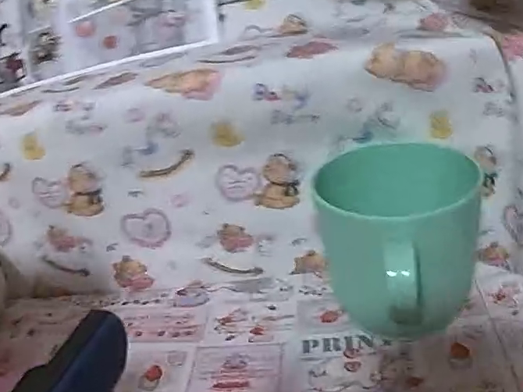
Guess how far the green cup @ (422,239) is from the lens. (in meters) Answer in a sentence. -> The green cup @ (422,239) sits 0.213 m from the camera.
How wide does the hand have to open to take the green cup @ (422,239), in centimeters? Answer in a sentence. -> The true width of the green cup @ (422,239) is 7.8 cm.
